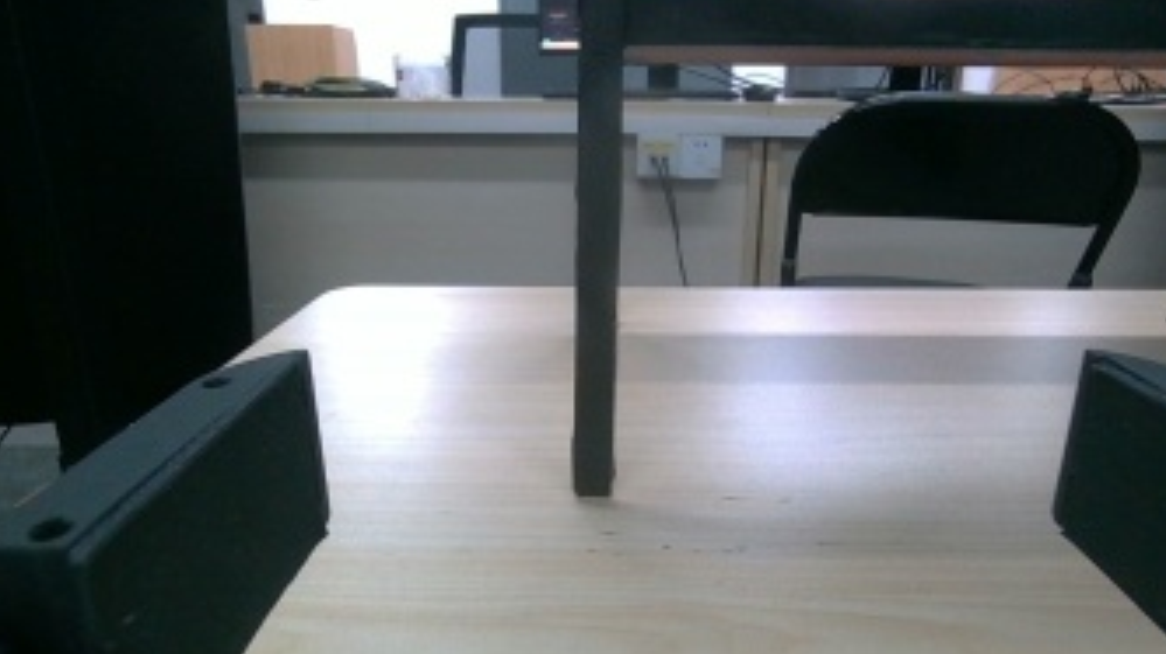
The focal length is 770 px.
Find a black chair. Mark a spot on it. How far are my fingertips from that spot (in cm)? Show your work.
Where the fingertips would meet: at (676, 376), depth ≈ 11.4 cm
Black chair: at (964, 190), depth ≈ 97.8 cm
Ahead = object depth − fingertip depth = 97.8 − 11.4 = 86.4 cm
Right of the fingertips ≈ 44.5 cm
Down from the fingertips ≈ -18.3 cm
Distance = √(ahead² + right² + down²) = √(86.4² + 44.5² + (-18.3)²) = 98.9 cm
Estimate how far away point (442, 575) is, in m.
0.25
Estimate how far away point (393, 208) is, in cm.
142.9
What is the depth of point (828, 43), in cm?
27.5
